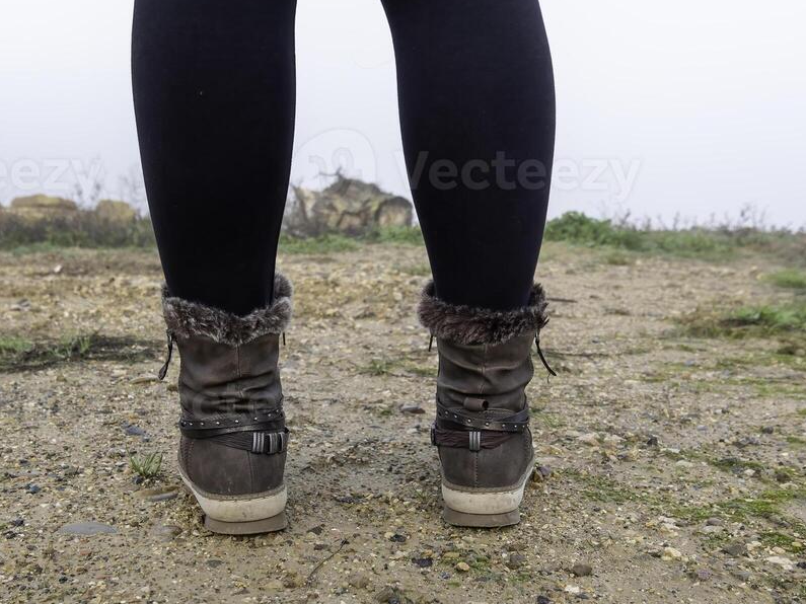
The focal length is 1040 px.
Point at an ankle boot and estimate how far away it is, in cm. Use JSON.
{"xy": [232, 410], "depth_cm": 102.3}
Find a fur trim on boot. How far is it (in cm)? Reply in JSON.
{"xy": [228, 320], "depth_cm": 100.1}
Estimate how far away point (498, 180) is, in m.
0.958
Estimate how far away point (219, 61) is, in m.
0.904
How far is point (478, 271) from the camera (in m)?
0.996
